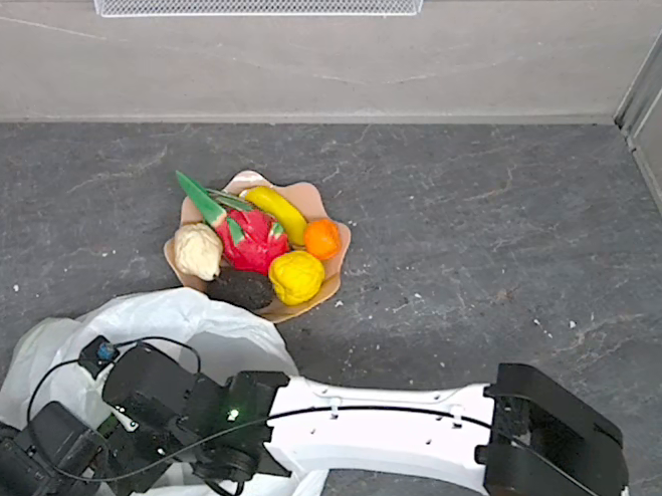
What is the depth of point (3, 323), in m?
0.995
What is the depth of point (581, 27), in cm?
112.1
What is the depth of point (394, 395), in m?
0.547
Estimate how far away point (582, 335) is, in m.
0.980
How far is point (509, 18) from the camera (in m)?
1.112
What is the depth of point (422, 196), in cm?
113.6
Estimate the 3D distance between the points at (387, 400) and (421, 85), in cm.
75.7
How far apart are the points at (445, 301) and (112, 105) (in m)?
0.629
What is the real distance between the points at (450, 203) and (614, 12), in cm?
37.5
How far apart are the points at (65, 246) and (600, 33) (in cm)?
87.4
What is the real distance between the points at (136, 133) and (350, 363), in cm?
52.5
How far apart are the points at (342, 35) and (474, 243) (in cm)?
37.4
